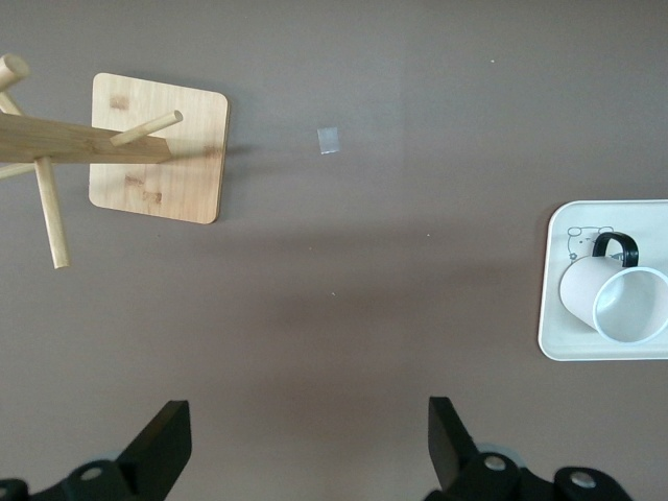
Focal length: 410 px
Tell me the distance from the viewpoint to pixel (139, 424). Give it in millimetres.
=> 582 mm
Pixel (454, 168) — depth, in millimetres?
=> 505 mm
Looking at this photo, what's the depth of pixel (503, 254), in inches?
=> 20.8 in
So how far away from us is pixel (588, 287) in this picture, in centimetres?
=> 48.8 cm
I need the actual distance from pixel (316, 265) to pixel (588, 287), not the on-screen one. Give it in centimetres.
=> 33.6 cm
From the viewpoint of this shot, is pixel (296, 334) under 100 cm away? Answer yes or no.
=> yes
